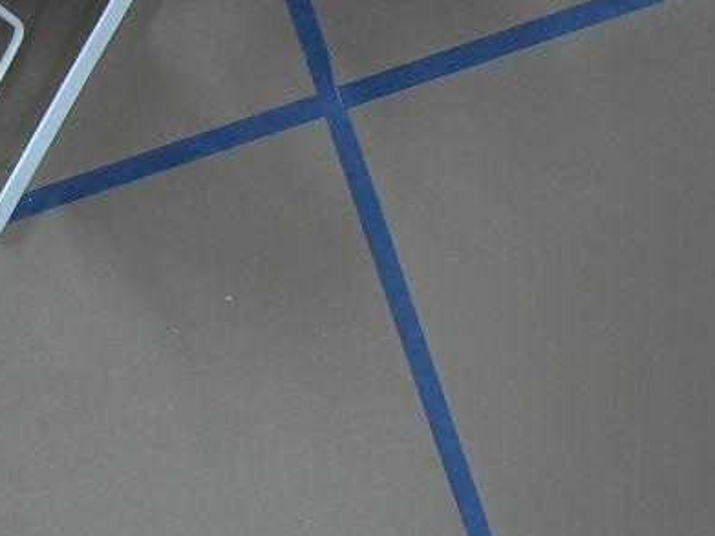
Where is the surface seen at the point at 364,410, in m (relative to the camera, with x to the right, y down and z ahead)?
(0.003, 0.060, 0.361)

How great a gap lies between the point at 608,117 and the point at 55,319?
24.7cm

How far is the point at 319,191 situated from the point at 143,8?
0.105m

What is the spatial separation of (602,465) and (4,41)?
0.307 metres

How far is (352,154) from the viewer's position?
0.358 meters

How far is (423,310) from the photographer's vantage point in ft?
1.174

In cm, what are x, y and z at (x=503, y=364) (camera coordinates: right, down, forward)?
(6.2, 4.1, 35.6)

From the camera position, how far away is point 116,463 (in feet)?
1.219

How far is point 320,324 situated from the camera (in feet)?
1.187

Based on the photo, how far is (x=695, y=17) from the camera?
1.124 ft

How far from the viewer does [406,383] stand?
1.179 feet

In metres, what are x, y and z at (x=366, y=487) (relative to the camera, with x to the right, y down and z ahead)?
(0.004, 0.093, 0.363)

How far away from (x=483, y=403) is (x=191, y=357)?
0.411ft

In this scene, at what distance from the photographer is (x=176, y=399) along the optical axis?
14.49 inches

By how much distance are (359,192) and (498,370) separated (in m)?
0.095

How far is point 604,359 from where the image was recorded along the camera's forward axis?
0.352 metres

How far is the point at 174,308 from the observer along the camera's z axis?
367 mm

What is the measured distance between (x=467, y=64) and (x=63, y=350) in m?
0.208
